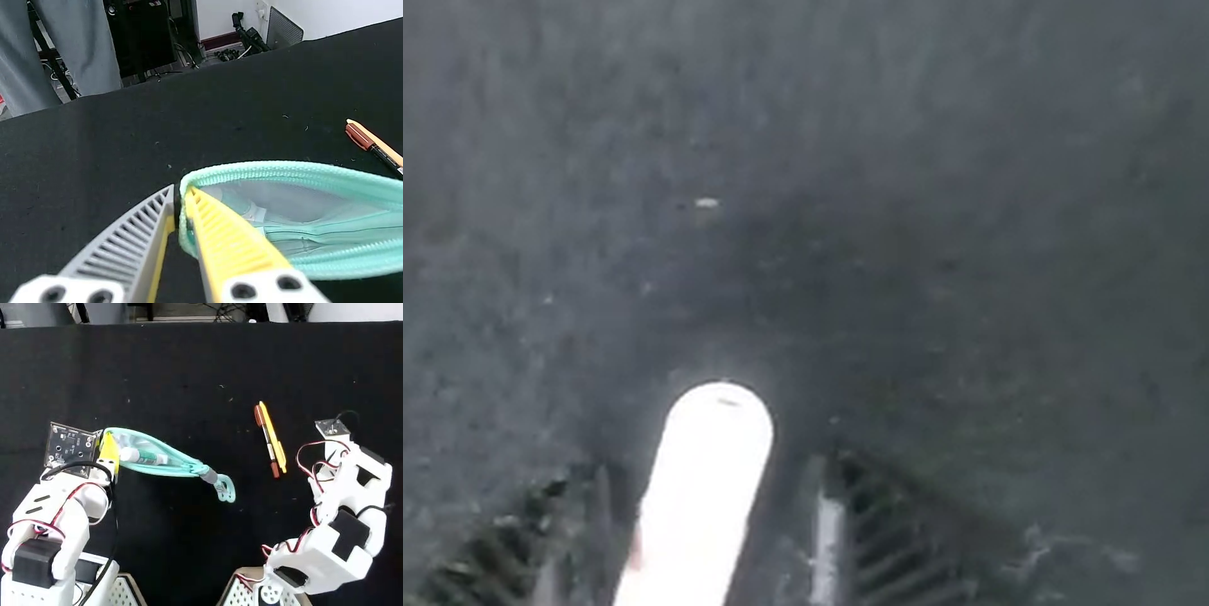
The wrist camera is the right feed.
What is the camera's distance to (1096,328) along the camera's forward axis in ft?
0.376

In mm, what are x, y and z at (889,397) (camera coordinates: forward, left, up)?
(116, -9, -11)

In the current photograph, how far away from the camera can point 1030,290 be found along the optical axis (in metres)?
0.112

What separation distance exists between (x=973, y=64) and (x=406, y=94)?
0.180ft

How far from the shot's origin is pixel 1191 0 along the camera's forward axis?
0.101 m

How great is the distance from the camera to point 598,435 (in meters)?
0.115

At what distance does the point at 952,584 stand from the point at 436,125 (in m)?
0.069

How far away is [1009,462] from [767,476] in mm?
28

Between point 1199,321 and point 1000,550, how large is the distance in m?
0.035

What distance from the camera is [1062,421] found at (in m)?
0.119

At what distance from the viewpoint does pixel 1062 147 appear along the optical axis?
10.6 cm

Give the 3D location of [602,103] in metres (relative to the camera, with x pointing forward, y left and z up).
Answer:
(0.100, 0.020, 0.020)

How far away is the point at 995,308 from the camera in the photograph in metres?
0.113

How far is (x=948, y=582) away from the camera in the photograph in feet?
0.344

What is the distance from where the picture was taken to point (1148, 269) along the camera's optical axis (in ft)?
0.369

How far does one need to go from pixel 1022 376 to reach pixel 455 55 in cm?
6.8

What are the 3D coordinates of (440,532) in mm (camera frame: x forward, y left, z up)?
(118, 44, -27)
